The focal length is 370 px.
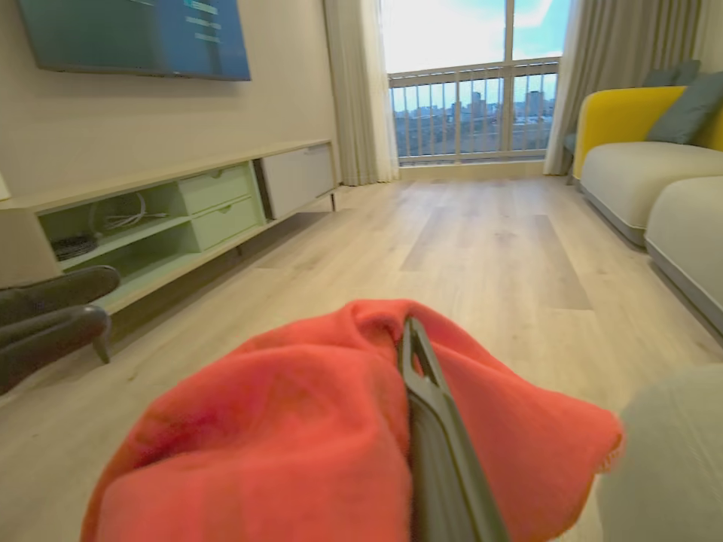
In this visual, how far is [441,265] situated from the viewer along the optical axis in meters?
1.707

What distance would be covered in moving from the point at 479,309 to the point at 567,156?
2.759 metres

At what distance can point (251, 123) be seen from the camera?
2.479 metres

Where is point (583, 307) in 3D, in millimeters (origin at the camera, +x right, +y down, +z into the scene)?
(754, 126, 1218)

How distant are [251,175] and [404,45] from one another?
8.677 ft

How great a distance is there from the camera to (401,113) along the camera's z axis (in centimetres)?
393.2

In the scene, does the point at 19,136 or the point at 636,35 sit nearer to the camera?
the point at 19,136

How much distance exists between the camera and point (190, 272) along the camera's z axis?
199.4 cm

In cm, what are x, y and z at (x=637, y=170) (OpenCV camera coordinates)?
(122.4, -44.6, 156.0)

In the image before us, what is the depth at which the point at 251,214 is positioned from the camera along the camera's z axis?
1.933m

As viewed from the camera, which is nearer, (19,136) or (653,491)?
(653,491)

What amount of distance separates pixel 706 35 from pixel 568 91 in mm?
1005

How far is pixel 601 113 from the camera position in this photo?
2421 millimetres

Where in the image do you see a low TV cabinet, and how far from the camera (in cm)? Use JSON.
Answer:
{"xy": [160, 210], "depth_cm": 157.5}

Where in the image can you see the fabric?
(288,452)

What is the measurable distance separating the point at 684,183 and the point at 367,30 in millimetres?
3094

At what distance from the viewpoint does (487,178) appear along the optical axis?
140.68 inches

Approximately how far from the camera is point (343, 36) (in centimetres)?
346.3

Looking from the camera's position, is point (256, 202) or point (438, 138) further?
point (438, 138)
